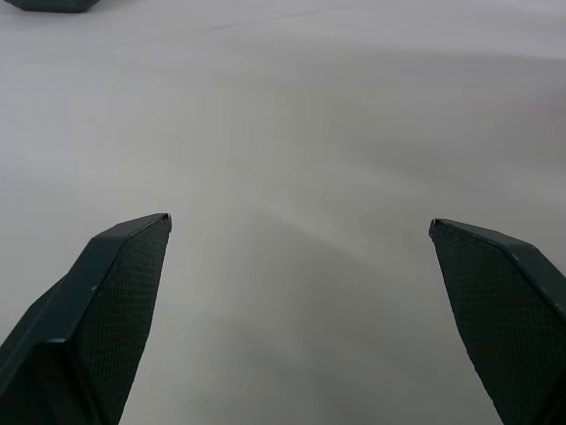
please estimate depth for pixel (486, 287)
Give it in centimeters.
7.6 cm
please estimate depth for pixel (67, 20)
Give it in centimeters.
30.4 cm
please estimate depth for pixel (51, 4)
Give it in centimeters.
31.4 cm
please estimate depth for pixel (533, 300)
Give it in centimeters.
6.4 cm
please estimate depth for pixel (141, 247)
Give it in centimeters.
8.0 cm
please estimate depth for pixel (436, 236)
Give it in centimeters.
10.0 cm
